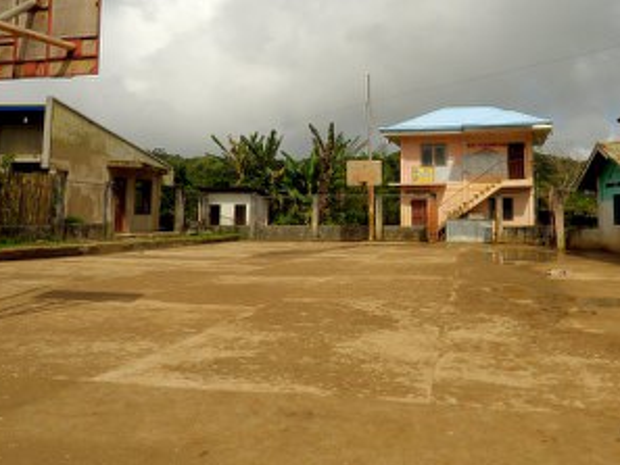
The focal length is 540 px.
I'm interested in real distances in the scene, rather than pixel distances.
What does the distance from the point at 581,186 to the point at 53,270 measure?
20.2 m

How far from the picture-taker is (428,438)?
136 inches

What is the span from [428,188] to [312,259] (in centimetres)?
1285

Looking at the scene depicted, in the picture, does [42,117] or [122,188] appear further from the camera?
[122,188]

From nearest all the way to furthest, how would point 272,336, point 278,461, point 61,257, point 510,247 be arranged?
point 278,461 < point 272,336 < point 61,257 < point 510,247

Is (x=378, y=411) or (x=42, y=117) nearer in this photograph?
(x=378, y=411)

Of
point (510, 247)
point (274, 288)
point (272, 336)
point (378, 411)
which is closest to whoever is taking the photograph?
point (378, 411)

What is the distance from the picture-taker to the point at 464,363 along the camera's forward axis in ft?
16.4

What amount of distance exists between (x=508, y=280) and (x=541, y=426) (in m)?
7.85

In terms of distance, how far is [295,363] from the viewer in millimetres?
5203

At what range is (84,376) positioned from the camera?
501cm

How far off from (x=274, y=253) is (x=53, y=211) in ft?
24.7

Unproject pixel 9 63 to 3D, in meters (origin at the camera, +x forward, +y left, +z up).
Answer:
(9.38, 4.75, 2.79)

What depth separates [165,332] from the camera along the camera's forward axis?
6588 millimetres

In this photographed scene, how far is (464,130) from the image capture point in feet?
86.5

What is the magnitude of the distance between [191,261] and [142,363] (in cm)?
1106

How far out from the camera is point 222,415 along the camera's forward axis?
397cm

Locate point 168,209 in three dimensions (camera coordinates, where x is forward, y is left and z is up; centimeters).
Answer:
(3384, 803, 155)

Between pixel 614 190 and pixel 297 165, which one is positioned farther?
pixel 297 165

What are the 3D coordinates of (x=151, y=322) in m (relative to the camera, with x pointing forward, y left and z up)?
(7.19, 1.84, -1.04)

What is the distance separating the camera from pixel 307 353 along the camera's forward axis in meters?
5.55

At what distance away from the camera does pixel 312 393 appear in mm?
4379

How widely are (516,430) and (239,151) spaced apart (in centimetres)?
3122
